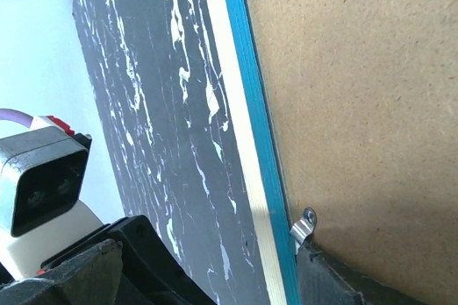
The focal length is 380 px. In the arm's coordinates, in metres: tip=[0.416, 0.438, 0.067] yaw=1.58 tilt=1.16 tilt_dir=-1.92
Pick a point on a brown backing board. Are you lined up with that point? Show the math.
Brown backing board: at (431, 84)
Where the gripper would land if lowered straight down: (264, 232)
Offset right in the picture ~ 0.052 m
Offset up in the picture ~ 0.072 m
Picture right, in the arm's axes = (cos(yaw), sin(yaw)) = (cos(1.58), sin(1.58)) = (-0.009, 1.000)
Picture up, in the arm's axes = (-sin(yaw), cos(yaw)) = (-1.000, -0.009)
Move = offset right * picture right + offset up * picture up = 0.052 * (-0.009, 1.000) + 0.072 * (-1.000, -0.009) = (-0.072, 0.051) m
Target = tip + move = (0.416, 0.438) + (-0.072, 0.051) = (0.344, 0.489) m
Length of the move = sqrt((-0.072)**2 + 0.051**2) = 0.088 m
Lined up (within 0.02 m)? 0.088 >= 0.02, so no
